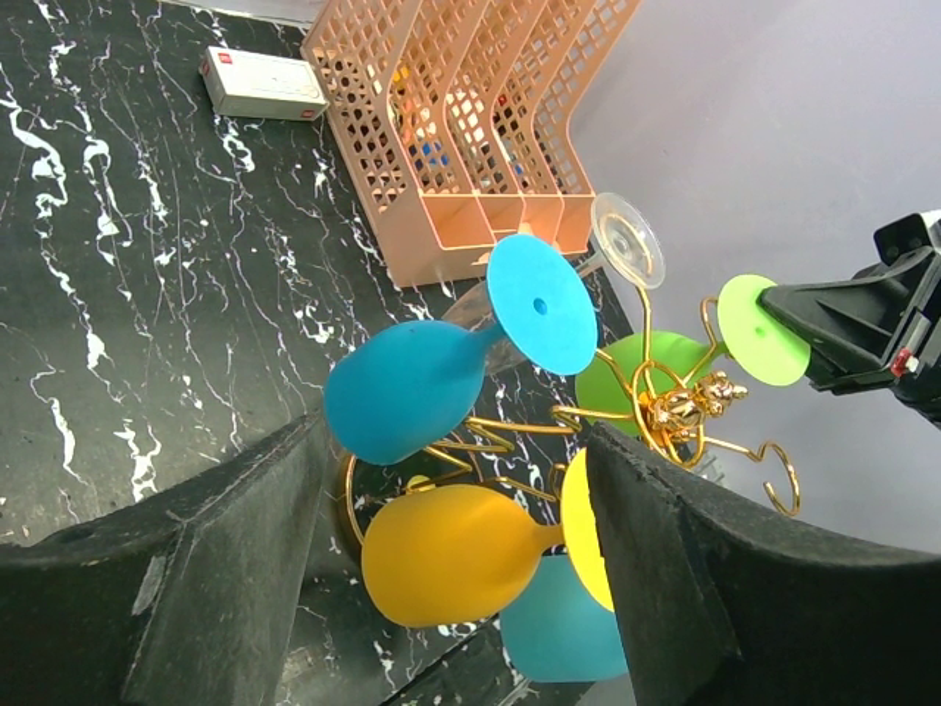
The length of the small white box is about 0.119 m.
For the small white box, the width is 0.064 m.
